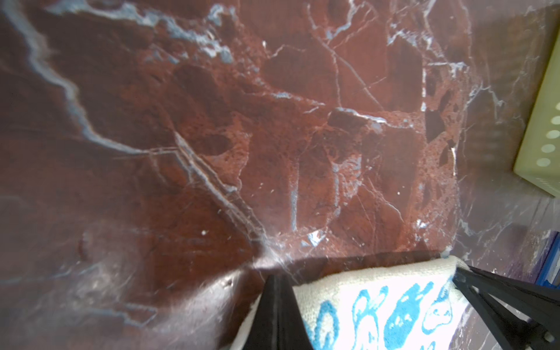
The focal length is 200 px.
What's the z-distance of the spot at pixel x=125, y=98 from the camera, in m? Maybe 0.071 meters.
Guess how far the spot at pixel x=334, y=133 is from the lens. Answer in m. That's 0.114 meters.
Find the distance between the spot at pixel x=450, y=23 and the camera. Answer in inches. Estimated at 5.6 inches.
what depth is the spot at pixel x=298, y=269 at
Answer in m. Around 0.119 meters.
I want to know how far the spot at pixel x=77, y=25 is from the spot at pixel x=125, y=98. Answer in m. 0.022 meters or so.
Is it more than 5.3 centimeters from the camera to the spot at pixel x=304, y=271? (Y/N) Y
